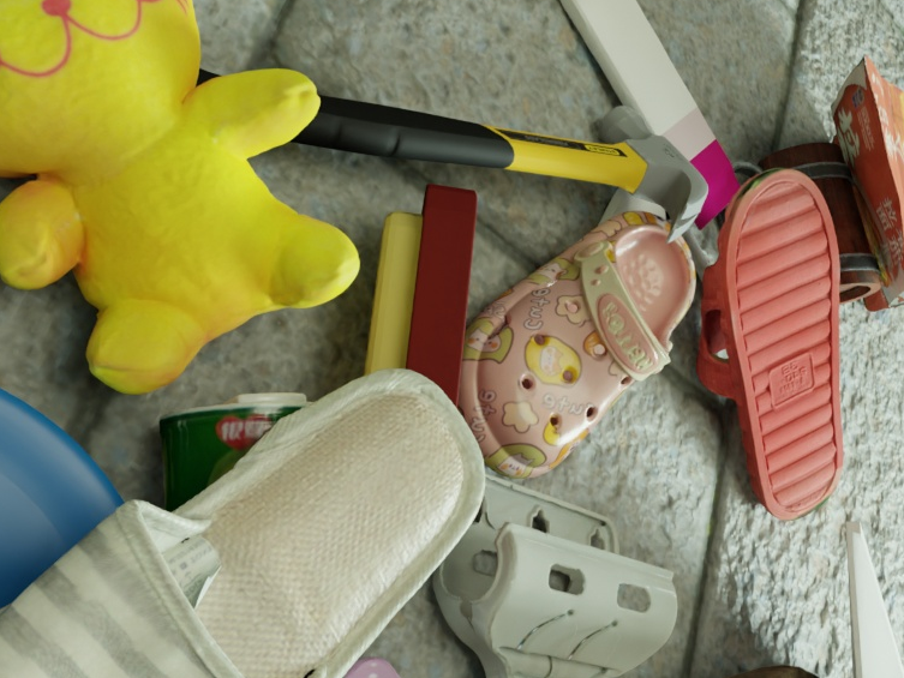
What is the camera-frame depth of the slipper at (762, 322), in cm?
75.6
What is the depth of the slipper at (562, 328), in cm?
61.3
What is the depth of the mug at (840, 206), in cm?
82.5
